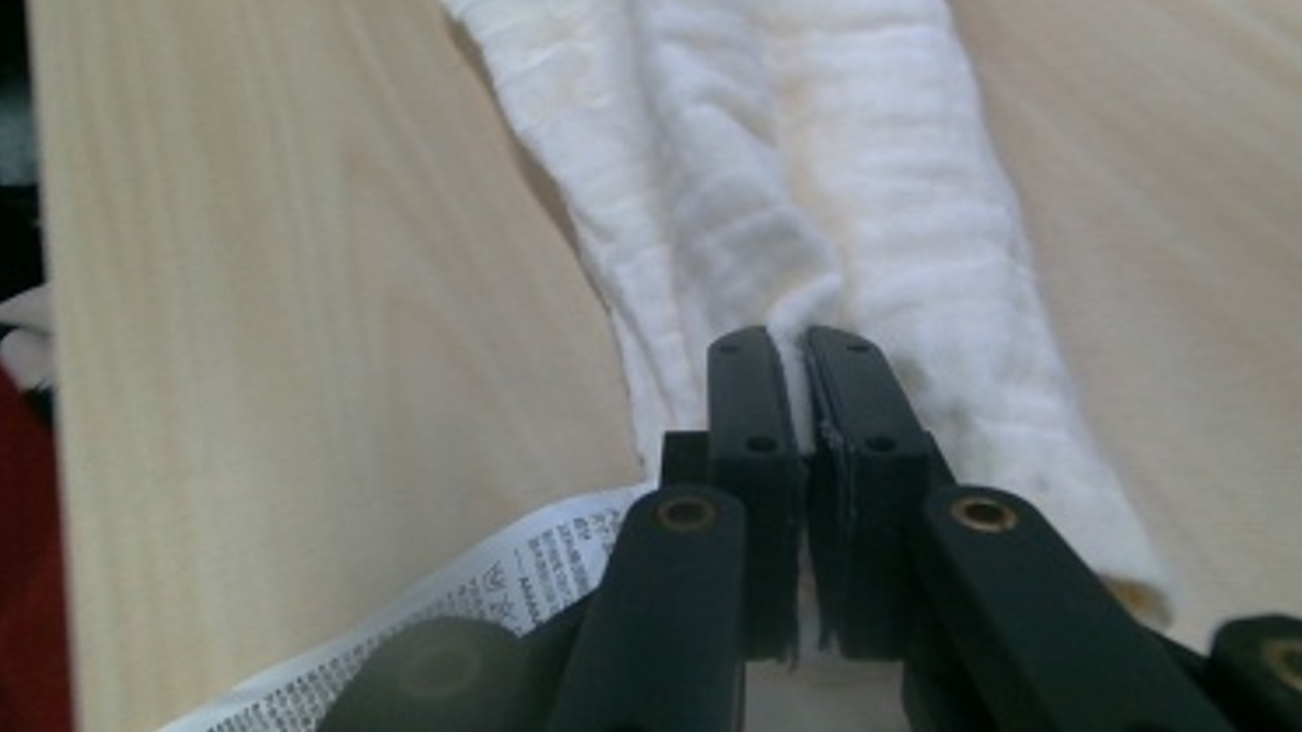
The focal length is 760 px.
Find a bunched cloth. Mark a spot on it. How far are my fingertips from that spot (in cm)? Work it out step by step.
Where the fingertips would meet: pixel (780, 390), depth ≈ 11.2 cm
Bunched cloth: pixel (768, 138), depth ≈ 13.3 cm
Ahead = object depth - fingertip depth = 13.3 - 11.2 = 2.1 cm
Right of the fingertips ≈ 0.0 cm
Down from the fingertips ≈ -4.3 cm
Distance = √(ahead² + right² + down²) = √(2.1² + 0.0² + (-4.3)²) = 4.8 cm
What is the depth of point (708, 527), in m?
0.067
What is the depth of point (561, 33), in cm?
16.6
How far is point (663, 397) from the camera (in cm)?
10.5
